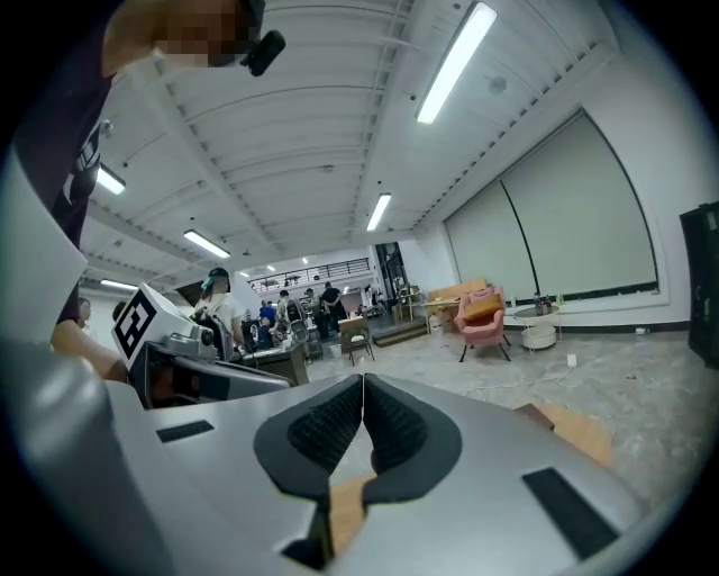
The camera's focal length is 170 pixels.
the spot at x=328, y=194 distance from lens: 2.64 m
straight-line distance the spot at x=502, y=384 to the spot at x=463, y=269: 3.06 m
distance camera to the spot at x=463, y=269: 3.74 m
the spot at x=230, y=242 range from camera: 3.11 m
sensor-to-spot at x=502, y=384 distance: 1.26 m
the spot at x=283, y=219 depth from viewpoint: 3.02 m
